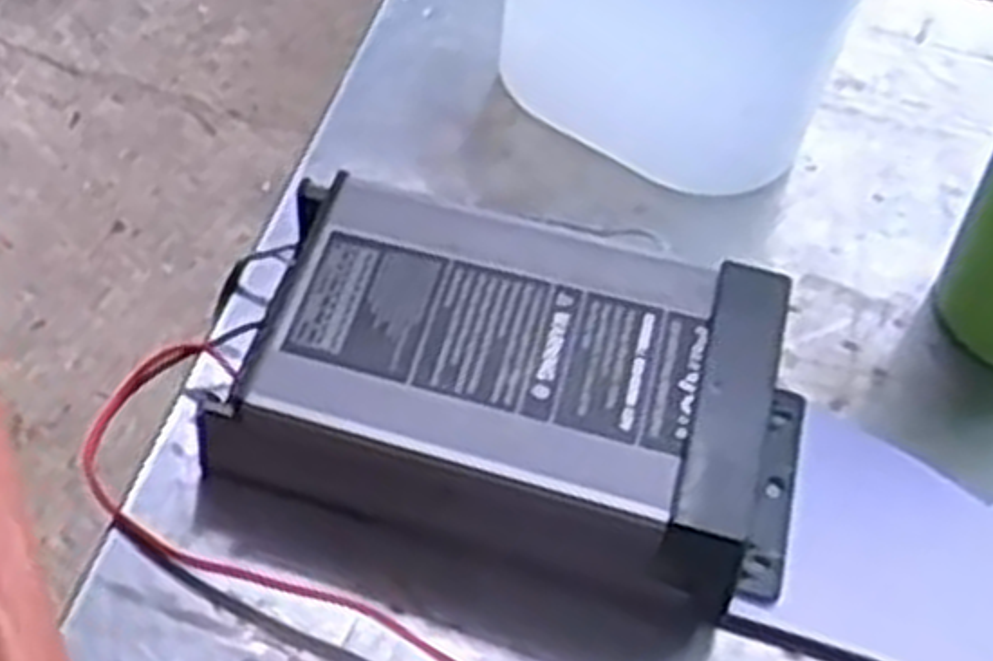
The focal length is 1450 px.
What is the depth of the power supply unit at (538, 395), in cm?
49.3
